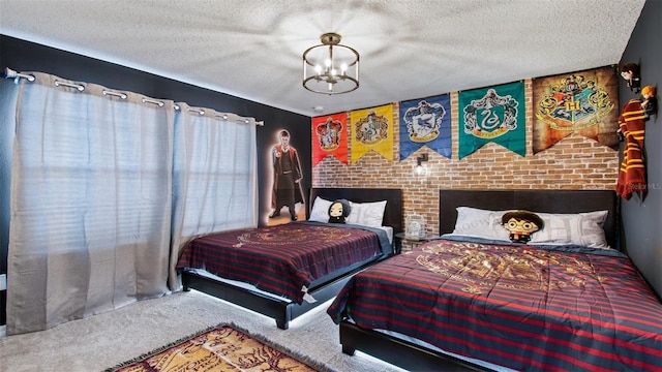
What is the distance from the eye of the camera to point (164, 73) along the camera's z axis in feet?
11.0

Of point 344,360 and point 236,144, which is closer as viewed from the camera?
point 344,360

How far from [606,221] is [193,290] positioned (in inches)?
168

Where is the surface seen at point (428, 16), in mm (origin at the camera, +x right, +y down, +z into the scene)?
(673, -1172, 2135)

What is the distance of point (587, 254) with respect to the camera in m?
2.58

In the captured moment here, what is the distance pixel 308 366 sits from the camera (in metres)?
2.04

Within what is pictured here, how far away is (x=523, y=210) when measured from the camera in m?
3.35

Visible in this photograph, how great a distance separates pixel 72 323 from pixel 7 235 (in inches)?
34.7

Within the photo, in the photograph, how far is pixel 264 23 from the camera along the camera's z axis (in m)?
2.25

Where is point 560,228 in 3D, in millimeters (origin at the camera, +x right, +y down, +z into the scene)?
(2172, 407, 2938)

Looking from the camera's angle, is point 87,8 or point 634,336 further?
point 87,8

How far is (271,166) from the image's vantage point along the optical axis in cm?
467

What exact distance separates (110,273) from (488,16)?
150 inches

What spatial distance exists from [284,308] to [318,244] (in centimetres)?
71

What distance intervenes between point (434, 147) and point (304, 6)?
8.79 feet

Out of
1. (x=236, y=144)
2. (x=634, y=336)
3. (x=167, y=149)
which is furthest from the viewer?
(x=236, y=144)

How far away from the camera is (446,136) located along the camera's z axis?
4.02 metres

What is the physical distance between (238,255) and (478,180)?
291 cm

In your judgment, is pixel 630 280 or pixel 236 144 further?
pixel 236 144

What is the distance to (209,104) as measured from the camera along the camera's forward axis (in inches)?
152

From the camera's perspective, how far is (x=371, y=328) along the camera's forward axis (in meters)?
2.00

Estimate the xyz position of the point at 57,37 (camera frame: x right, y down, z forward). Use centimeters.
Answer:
(-221, -120, 251)

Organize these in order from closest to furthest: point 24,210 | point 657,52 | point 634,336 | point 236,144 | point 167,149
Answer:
point 634,336 → point 657,52 → point 24,210 → point 167,149 → point 236,144
